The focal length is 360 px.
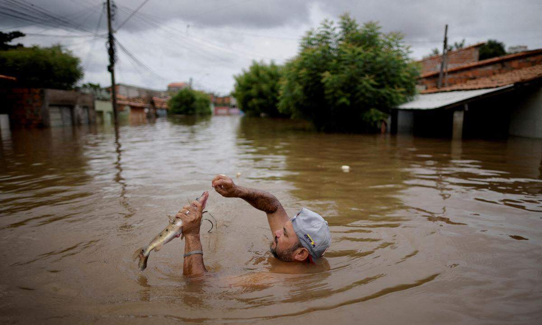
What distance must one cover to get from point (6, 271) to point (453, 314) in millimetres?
3716

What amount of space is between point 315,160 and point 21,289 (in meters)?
7.32

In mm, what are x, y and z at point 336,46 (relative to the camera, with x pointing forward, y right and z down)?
(18688, 3428, -6085)

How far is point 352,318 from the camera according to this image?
8.04ft

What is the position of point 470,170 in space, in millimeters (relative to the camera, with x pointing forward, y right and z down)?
(7773, 4367, 183)

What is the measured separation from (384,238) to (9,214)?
195 inches

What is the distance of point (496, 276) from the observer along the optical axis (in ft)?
9.86

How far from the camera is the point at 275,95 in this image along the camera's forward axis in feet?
147

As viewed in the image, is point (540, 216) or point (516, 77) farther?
point (516, 77)

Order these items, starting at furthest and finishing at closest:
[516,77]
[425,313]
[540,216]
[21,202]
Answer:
[516,77]
[21,202]
[540,216]
[425,313]

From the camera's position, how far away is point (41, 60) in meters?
27.3

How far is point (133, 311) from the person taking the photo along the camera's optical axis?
2.57 metres

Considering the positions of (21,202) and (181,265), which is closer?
(181,265)

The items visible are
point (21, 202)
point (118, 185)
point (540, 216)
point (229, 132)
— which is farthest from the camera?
point (229, 132)

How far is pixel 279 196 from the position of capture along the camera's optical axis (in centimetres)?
590

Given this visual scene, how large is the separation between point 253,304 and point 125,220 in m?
2.75

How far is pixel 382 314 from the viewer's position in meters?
2.49

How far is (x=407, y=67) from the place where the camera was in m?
18.0

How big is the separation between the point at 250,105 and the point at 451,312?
46.9 metres

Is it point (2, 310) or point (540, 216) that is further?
point (540, 216)

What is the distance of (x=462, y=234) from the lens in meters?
4.03

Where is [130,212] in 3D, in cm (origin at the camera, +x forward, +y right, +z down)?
(504, -199, 71)

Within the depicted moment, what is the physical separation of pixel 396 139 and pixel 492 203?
10.4 meters
